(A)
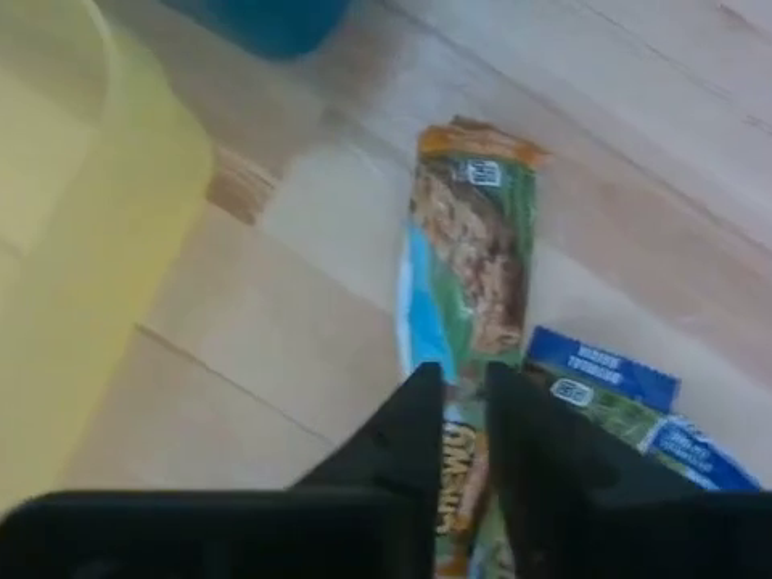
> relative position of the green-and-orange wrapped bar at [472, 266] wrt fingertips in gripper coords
0.5 centimetres right; 1.3 centimetres up; 3.8 centimetres forward
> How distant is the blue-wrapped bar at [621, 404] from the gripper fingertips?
6.0 centimetres
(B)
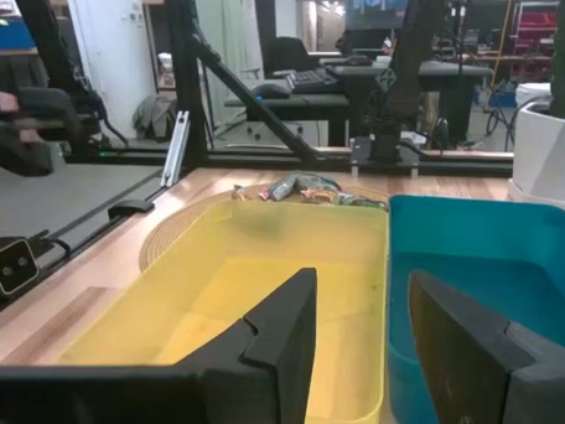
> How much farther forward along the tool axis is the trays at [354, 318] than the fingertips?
21.7 centimetres
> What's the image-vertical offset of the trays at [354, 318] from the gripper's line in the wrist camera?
16.4 centimetres down
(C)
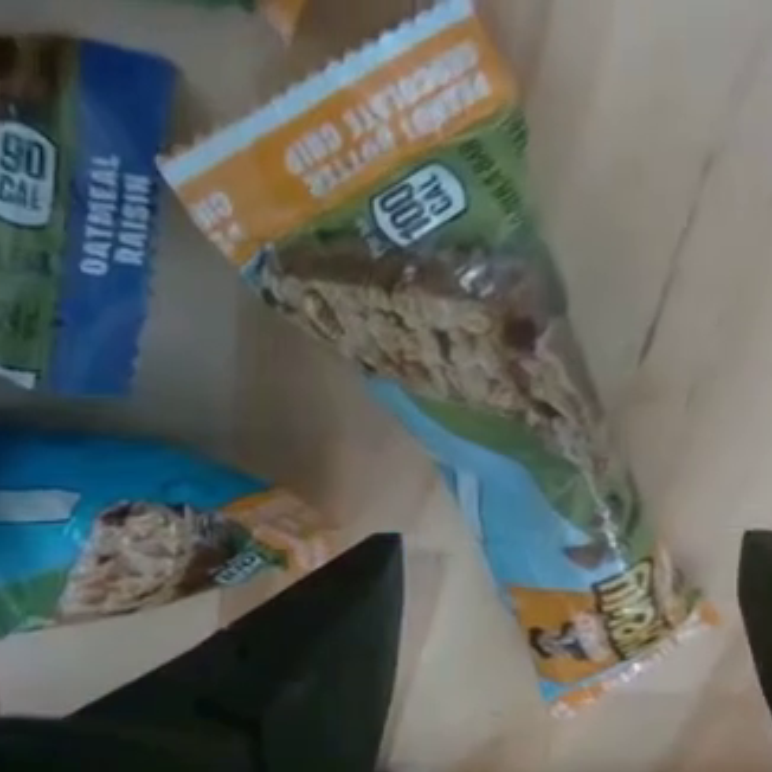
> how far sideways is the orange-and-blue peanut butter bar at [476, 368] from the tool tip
1.4 centimetres left
